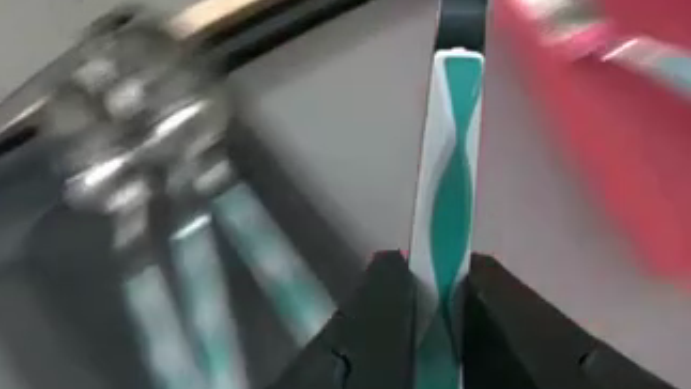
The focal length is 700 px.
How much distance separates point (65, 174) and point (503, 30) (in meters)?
0.205

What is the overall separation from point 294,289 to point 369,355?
21.6cm

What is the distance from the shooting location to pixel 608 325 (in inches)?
12.28

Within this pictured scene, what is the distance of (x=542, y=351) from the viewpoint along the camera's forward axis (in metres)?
0.072

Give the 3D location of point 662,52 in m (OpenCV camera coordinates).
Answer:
(0.147, -0.066, 0.313)

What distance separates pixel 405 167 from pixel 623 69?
0.118m

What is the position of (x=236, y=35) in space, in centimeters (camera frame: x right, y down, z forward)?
(-5.3, -7.8, 33.5)

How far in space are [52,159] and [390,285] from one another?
221 mm

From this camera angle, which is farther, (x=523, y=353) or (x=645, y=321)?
(x=645, y=321)

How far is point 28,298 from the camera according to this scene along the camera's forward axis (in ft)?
1.083

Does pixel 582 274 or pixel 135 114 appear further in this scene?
pixel 582 274

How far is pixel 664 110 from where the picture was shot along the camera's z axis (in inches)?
12.85

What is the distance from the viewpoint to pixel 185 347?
276mm

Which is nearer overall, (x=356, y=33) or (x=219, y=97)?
(x=219, y=97)

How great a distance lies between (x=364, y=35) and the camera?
344mm

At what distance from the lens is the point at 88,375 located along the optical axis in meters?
0.322

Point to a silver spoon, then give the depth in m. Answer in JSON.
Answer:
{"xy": [456, 26], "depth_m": 0.100}

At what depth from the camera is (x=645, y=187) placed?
32.1 centimetres
